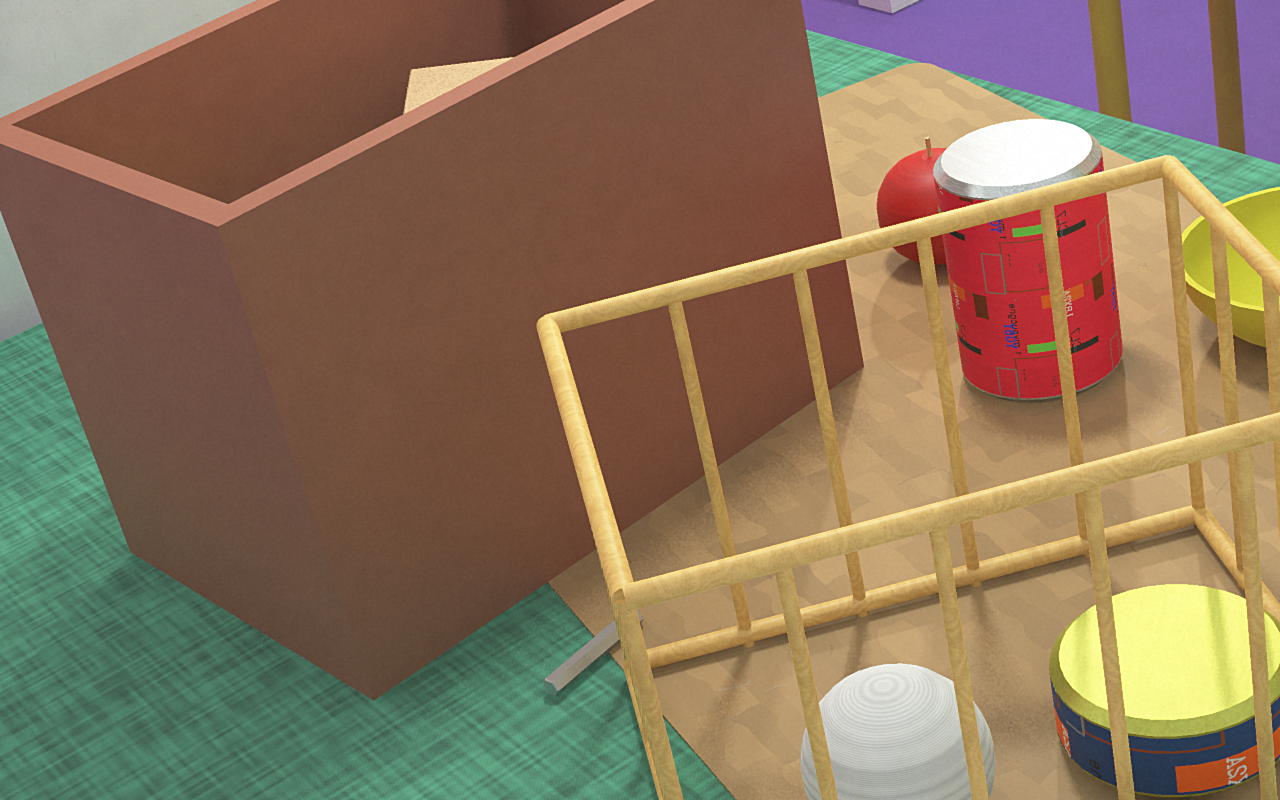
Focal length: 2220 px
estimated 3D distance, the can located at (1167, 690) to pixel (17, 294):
79.0 centimetres
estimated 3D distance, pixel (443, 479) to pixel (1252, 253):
33.8 centimetres
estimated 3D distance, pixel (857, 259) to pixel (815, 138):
17.0 centimetres
